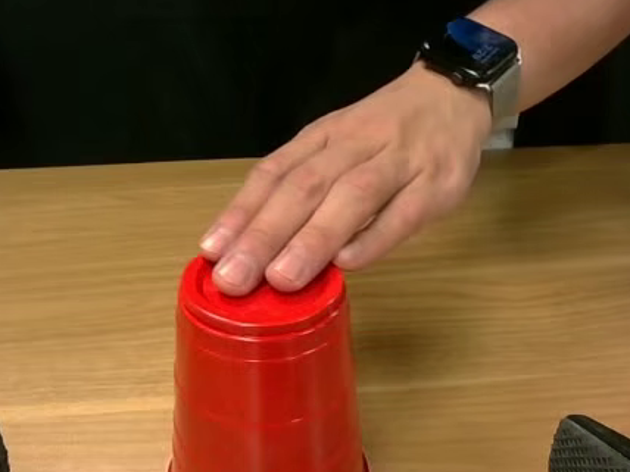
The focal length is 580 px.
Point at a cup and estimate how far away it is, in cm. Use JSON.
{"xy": [270, 471], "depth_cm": 21.1}
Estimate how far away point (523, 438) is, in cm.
28.9
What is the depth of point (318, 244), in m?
0.216
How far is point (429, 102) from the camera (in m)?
0.279
